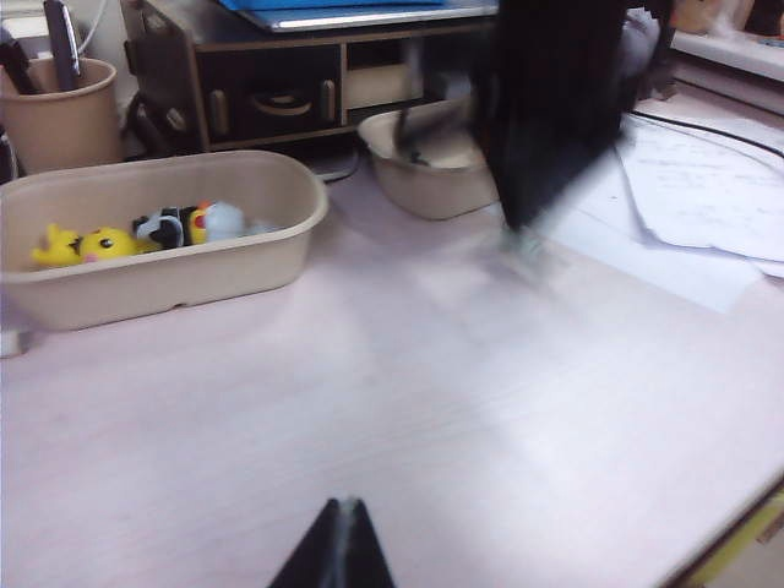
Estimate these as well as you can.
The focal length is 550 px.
**Compute the distance from the fingertips to the pen cup seen at column 58, row 129. [inches]**
13.1 inches

